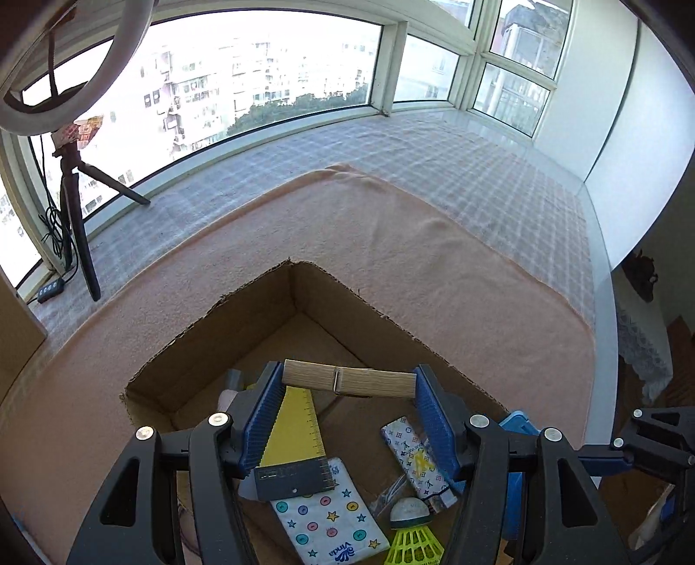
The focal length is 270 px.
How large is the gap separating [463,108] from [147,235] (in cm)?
147.2

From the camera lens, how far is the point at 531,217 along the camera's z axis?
432mm

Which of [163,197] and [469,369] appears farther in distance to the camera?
[163,197]

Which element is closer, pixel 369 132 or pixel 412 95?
pixel 369 132

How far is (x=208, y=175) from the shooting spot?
387 mm

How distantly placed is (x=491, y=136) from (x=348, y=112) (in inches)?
23.53

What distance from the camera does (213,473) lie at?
50 millimetres

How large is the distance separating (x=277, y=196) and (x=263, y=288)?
213mm

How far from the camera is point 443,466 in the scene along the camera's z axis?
0.069 m

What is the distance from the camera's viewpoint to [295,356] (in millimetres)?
214

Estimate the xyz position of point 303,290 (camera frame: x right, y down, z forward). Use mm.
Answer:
(-37, -4, 216)

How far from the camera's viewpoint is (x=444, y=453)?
0.071 m

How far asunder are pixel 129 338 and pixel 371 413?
245 millimetres

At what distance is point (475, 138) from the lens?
2.322ft

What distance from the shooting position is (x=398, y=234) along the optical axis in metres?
0.326

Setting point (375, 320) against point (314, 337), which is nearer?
point (375, 320)

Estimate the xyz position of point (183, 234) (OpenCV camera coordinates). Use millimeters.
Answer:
(-218, -82, 295)

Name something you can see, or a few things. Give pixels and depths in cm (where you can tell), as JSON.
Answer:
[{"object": "small patterned packet", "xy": [413, 456], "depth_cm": 16.2}, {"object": "open cardboard box", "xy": [209, 322], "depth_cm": 16.3}, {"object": "yellow-green shuttlecock", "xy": [413, 539]}, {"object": "wooden clothespin", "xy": [349, 381], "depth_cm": 11.0}, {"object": "yellow ruler", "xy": [296, 428], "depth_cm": 16.3}, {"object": "star-patterned tissue pack", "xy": [330, 517], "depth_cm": 12.0}]
